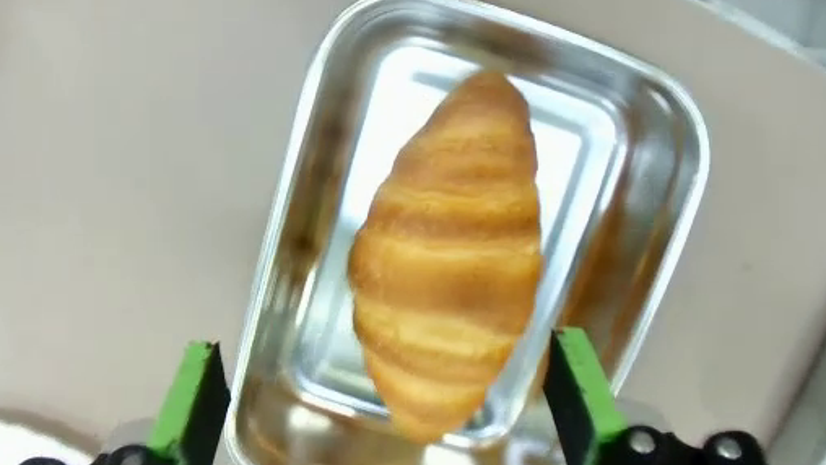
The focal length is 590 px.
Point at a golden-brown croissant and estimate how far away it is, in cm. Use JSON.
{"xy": [452, 249], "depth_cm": 18.6}
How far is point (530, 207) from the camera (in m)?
0.19
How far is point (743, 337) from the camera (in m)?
0.23
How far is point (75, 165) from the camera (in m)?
0.24
